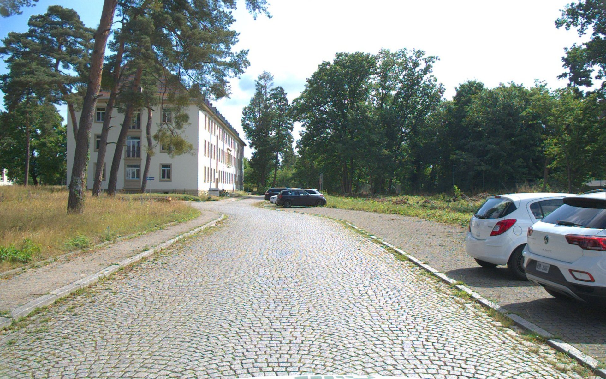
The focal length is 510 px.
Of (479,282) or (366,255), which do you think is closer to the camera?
(479,282)

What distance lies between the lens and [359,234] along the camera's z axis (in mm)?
18478

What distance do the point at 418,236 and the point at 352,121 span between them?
202 feet

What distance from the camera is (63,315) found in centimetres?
648

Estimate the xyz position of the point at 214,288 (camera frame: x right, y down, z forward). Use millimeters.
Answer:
(-1471, 1529, 8010)

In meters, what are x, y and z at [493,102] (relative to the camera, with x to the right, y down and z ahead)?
(27.22, -11.74, 74.94)

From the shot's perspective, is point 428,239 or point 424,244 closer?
point 424,244

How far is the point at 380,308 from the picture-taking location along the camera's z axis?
7.02m

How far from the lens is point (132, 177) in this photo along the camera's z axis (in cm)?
6610

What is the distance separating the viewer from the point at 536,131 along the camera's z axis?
7281 cm

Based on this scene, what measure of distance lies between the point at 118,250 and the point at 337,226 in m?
11.5

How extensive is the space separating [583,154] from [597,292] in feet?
178

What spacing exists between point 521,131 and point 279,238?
69564 mm

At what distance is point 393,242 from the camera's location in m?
15.5

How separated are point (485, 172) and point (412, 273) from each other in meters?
74.3

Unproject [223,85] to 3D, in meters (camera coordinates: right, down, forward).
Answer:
(-5.93, -6.80, 35.97)

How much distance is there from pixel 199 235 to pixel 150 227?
5.45 feet

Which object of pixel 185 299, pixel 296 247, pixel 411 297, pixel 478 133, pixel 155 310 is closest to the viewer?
pixel 155 310

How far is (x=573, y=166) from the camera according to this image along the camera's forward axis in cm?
5639

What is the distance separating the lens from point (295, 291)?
7810 mm

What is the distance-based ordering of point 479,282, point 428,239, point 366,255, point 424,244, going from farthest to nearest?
point 428,239 → point 424,244 → point 366,255 → point 479,282

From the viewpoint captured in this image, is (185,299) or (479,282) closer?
(185,299)

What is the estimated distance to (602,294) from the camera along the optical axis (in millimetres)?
5986
